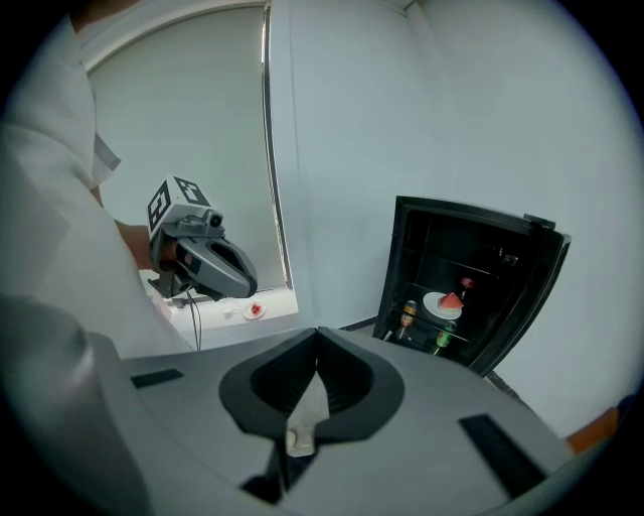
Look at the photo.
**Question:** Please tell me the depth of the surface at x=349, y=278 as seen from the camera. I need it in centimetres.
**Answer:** Roughly 92.8 cm from the viewpoint.

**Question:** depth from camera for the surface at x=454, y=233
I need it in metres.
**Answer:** I'd say 0.485 m.

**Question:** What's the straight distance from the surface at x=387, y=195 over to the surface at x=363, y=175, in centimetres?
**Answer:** approx 19.1 cm

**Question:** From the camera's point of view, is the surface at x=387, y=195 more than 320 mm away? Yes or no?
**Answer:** yes

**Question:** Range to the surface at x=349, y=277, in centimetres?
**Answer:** Depth: 92.6 cm.

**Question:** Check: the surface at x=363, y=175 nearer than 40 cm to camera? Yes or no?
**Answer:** no

